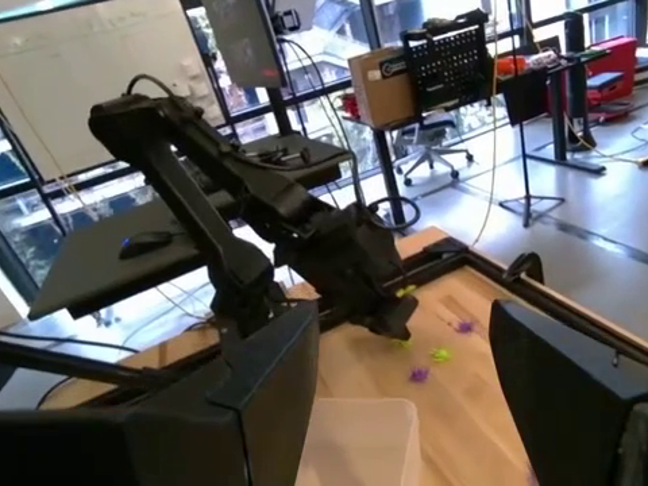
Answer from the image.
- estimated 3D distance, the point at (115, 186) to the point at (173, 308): 0.91 m.
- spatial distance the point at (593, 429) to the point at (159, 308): 3.04 m.
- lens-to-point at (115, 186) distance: 3.01 m.
